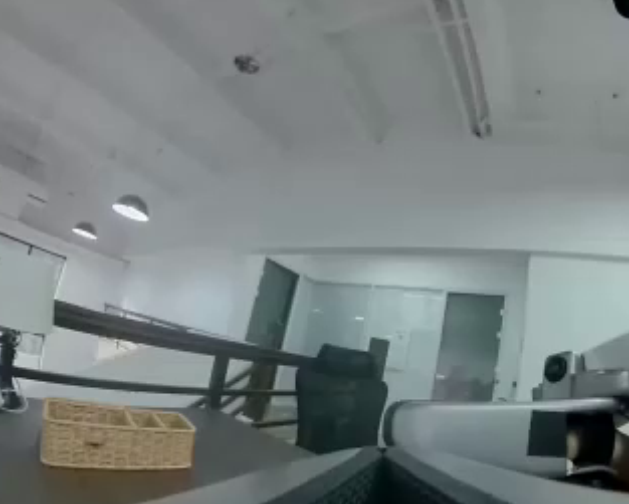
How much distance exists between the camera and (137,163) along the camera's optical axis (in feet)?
15.731

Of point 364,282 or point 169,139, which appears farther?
point 364,282

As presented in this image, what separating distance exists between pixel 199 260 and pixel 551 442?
5400 mm

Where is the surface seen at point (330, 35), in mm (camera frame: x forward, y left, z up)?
(2418, -63, 1874)

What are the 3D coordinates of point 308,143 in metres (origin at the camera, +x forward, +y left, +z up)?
(3.909, 0.102, 1.389)

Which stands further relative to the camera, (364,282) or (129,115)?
(364,282)

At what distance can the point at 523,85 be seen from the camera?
2010 mm

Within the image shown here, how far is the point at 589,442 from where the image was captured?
0.083m

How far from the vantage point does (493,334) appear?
3.428 m

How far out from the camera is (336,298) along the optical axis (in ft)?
16.702

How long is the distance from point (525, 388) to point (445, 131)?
2.633 metres

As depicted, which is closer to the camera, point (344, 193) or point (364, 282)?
point (344, 193)

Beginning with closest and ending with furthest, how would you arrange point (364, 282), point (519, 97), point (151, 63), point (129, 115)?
point (519, 97) < point (151, 63) < point (129, 115) < point (364, 282)

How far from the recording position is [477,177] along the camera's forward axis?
253.4cm

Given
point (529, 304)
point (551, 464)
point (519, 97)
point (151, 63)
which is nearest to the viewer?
point (551, 464)

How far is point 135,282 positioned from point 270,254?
388.0cm

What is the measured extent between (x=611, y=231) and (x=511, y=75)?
150.2cm

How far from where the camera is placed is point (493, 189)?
239.8 centimetres

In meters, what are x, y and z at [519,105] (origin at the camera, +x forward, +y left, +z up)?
(2.203, -1.712, 1.375)

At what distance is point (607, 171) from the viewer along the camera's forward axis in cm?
186.6

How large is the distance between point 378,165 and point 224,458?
309.0 centimetres

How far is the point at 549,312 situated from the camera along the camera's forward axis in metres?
1.759

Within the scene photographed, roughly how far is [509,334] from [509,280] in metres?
0.761
